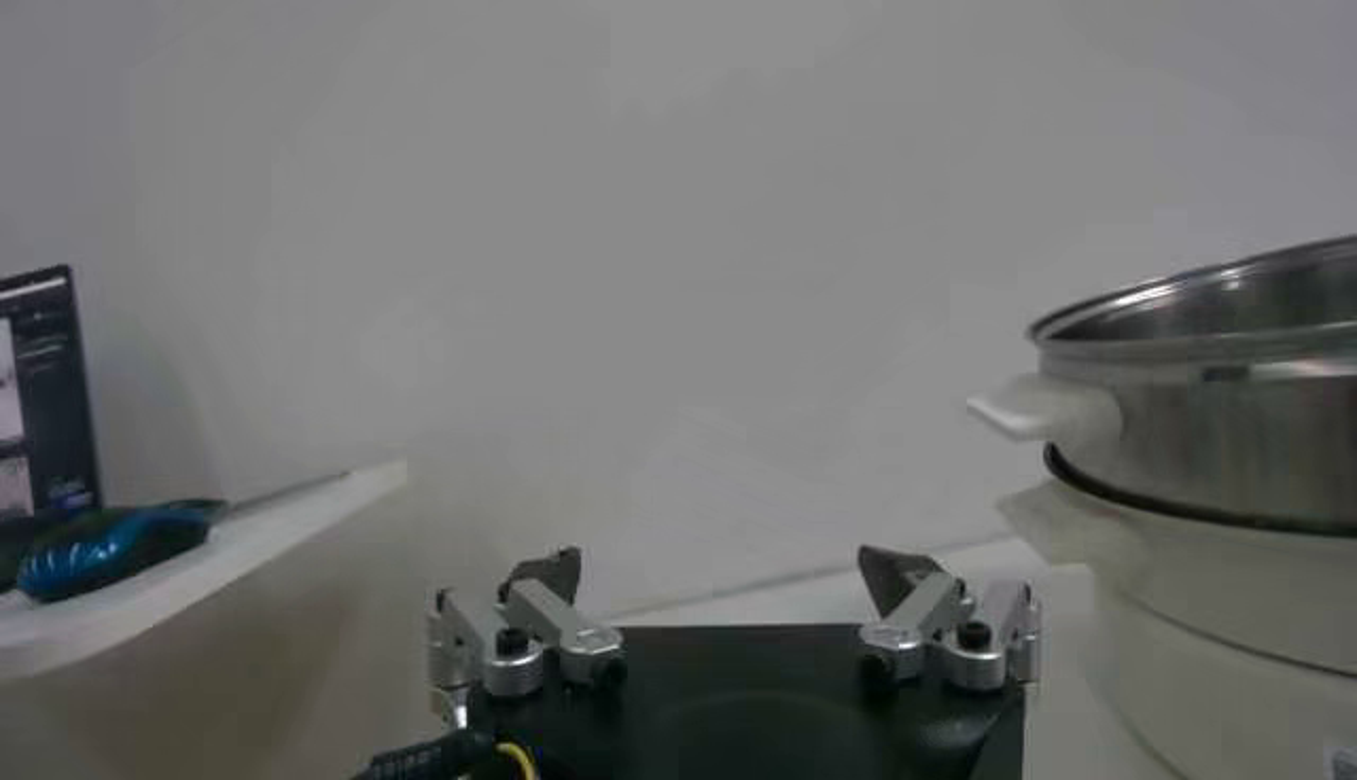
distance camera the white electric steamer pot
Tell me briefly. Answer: That's 260 mm.
